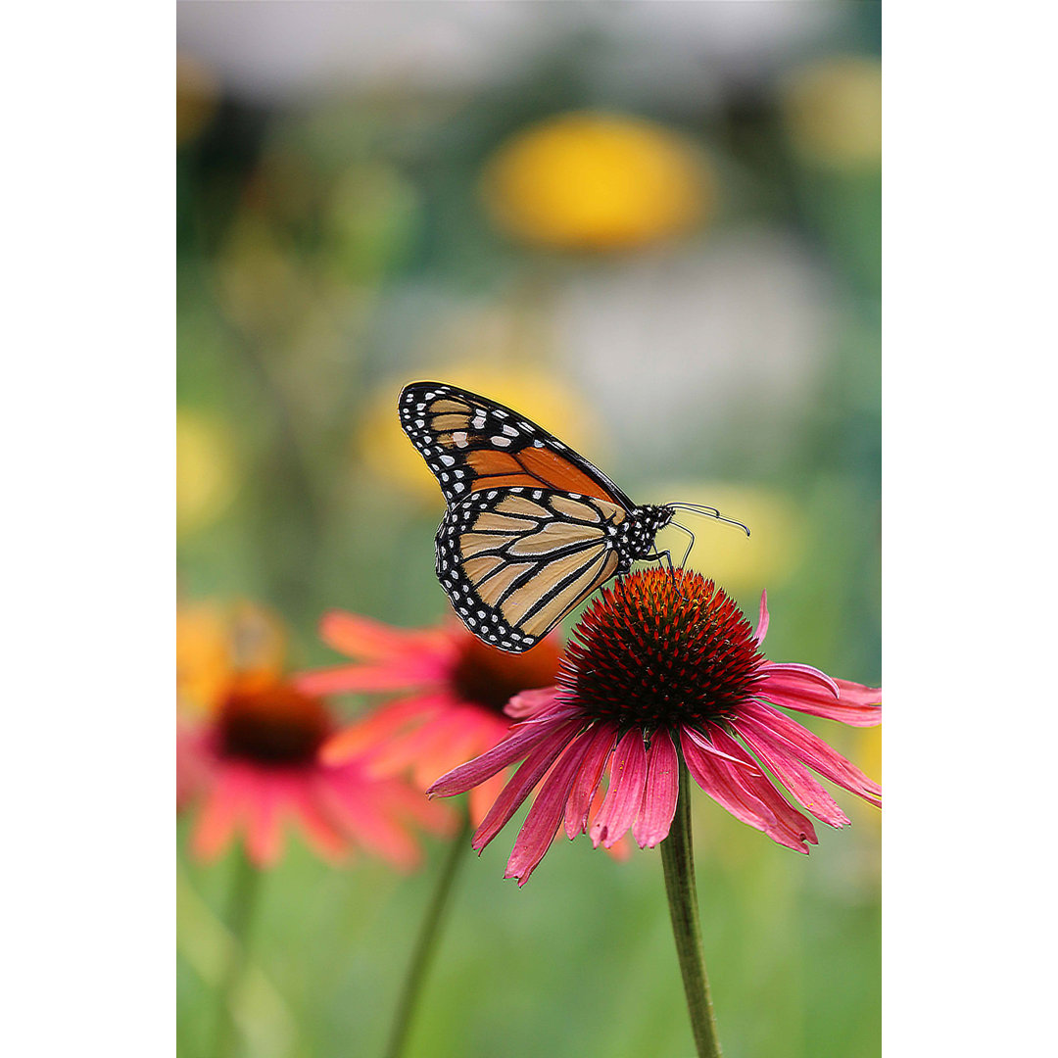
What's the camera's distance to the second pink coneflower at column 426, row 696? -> roughly 39.1 cm
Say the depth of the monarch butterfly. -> roughly 37.7 cm
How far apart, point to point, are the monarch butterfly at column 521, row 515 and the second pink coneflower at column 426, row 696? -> roughly 4.9 cm
